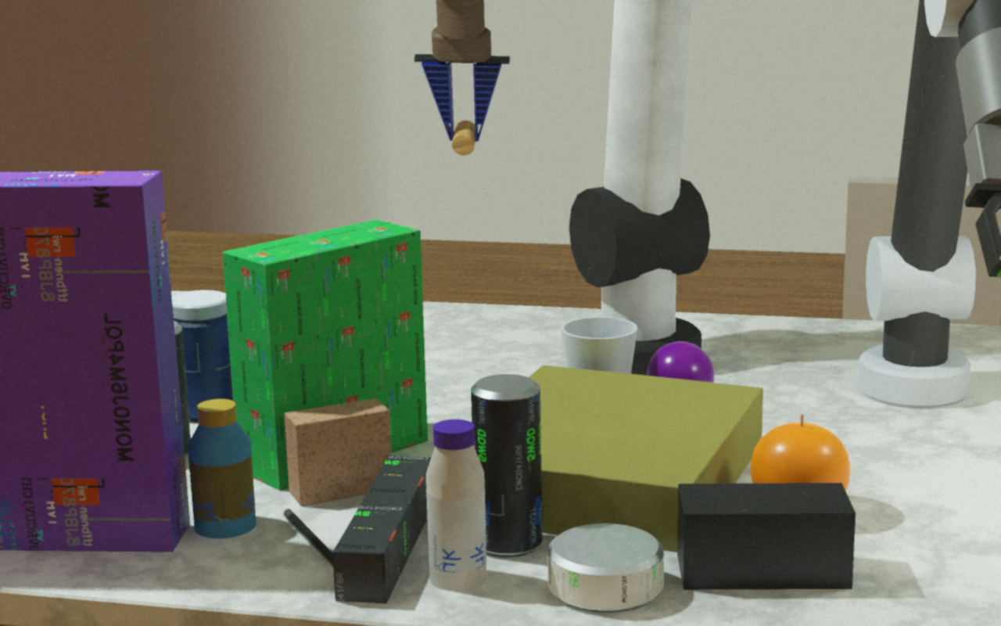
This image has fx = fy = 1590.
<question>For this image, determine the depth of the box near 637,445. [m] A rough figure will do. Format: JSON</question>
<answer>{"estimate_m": 1.3}</answer>
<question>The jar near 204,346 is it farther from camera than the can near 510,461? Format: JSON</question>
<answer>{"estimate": true}</answer>
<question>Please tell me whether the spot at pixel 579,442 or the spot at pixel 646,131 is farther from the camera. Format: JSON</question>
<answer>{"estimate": "spot at pixel 646,131"}</answer>
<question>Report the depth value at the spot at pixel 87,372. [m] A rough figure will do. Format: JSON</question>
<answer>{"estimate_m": 1.2}</answer>
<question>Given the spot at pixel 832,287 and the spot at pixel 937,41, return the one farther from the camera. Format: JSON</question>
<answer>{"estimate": "spot at pixel 832,287"}</answer>
